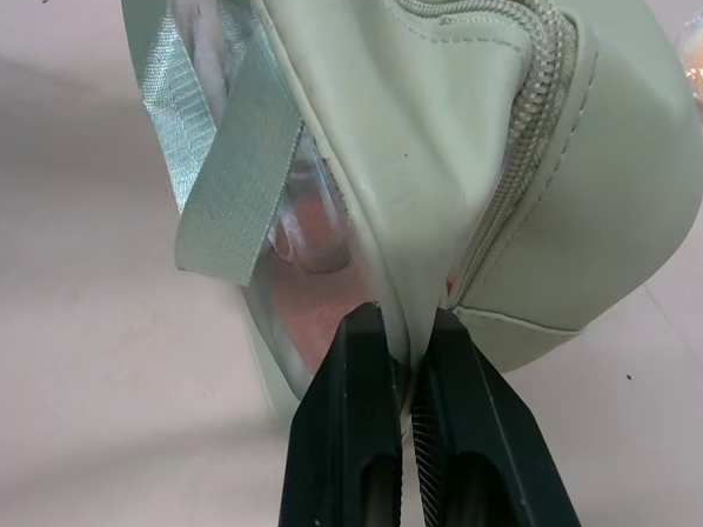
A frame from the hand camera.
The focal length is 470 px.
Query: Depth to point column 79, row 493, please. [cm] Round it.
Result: Its depth is about 16 cm.
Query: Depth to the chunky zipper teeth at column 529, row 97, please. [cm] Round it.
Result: Its depth is about 8 cm.
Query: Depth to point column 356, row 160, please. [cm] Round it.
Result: Its depth is about 7 cm.
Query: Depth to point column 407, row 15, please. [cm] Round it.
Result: Its depth is about 9 cm.
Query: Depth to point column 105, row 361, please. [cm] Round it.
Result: Its depth is about 19 cm.
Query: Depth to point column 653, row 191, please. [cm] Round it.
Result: Its depth is about 9 cm.
